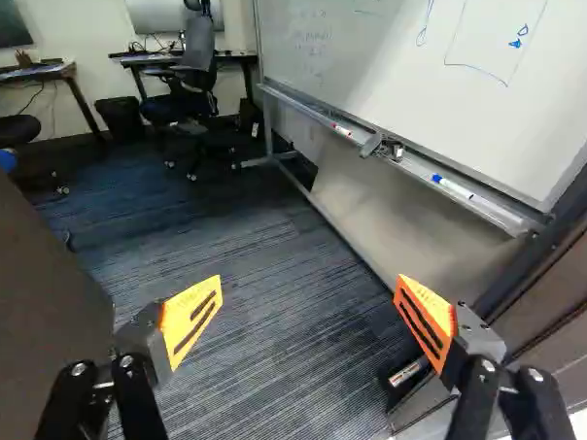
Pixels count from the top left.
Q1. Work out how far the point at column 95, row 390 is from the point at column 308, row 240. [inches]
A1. 52.4 inches.

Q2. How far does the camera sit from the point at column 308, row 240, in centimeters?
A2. 141.8 centimeters.

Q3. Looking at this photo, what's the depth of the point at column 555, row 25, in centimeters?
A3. 37.7 centimeters.

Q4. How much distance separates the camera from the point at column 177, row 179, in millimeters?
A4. 2000 millimeters.

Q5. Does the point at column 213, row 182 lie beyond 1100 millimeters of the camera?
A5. Yep.

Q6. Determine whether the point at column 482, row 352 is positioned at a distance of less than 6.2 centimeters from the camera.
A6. Nope.

